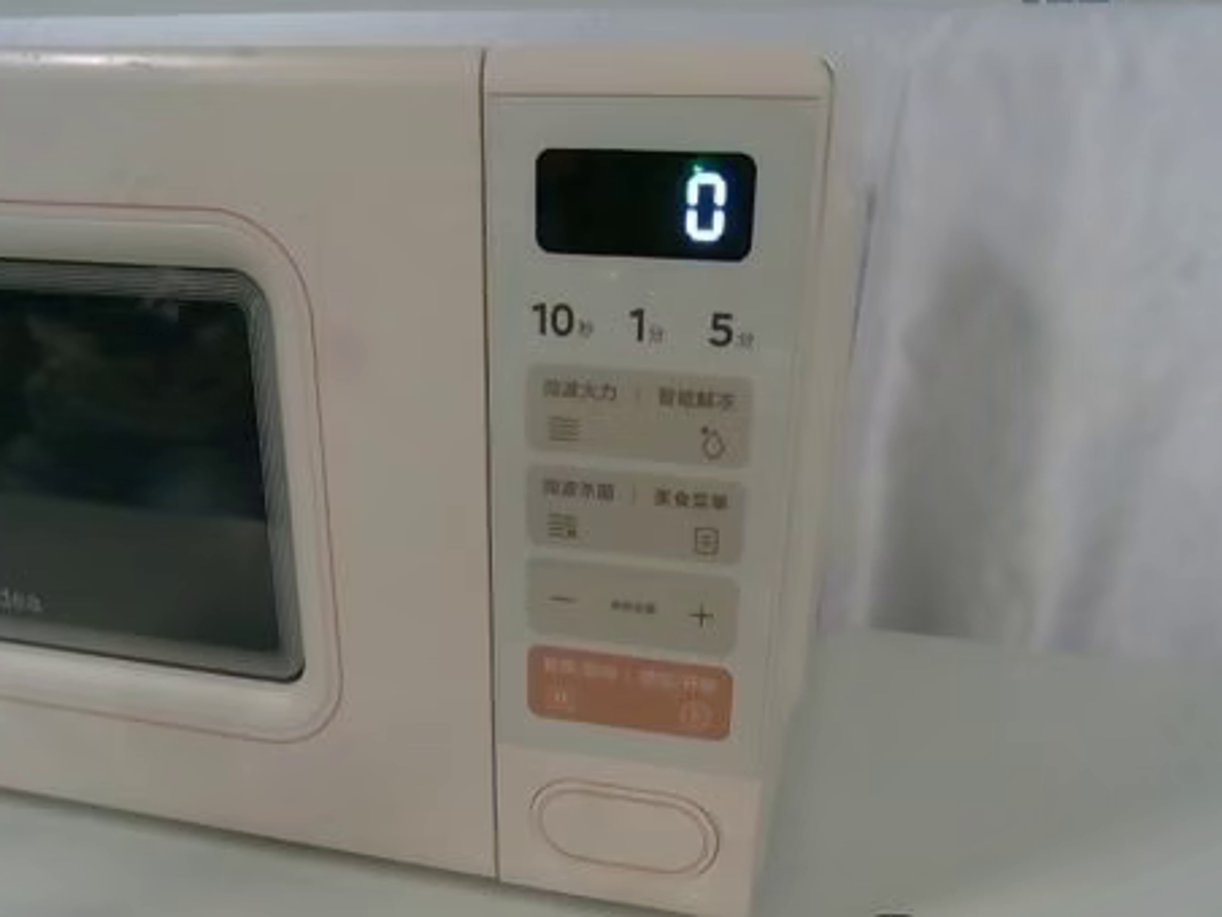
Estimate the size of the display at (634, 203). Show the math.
True size ~ 5.1 cm
Endpoints: (537, 199), (754, 209)
Size in pixels = sqrt((754 - 537)**2 + (209 - 199)**2) = 217 px
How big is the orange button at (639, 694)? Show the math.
True size ~ 5.9 cm
Endpoints: (528, 680), (732, 706)
Size in pixels = sqrt((732 - 528)**2 + (706 - 680)**2) = 206 px
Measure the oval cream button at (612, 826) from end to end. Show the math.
True size ~ 5.6 cm
Endpoints: (534, 816), (716, 841)
Size in pixels = sqrt((716 - 534)**2 + (841 - 816)**2) = 184 px
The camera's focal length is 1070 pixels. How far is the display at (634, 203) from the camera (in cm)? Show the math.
Distance = focal length * true size / size in pixels = 1070 * 5.1 / 217 = 25.1 cm
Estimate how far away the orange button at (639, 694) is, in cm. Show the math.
Distance = focal length * true size / size in pixels = 1070 * 5.9 / 206 = 30.6 cm
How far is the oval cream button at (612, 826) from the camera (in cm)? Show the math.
Distance = focal length * true size / size in pixels = 1070 * 5.6 / 184 = 32.6 cm
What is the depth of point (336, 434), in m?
0.293
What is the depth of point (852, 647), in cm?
53.5
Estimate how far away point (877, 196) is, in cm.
55.6
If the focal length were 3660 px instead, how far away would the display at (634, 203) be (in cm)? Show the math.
Distance = focal length * true size / size in pixels = 3660 * 5.1 / 217 = 86.0 cm
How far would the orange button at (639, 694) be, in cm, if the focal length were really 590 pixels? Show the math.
Distance = focal length * true size / size in pixels = 590 * 5.9 / 206 = 16.9 cm
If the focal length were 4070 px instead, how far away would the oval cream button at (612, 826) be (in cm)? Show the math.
Distance = focal length * true size / size in pixels = 4070 * 5.6 / 184 = 123.9 cm
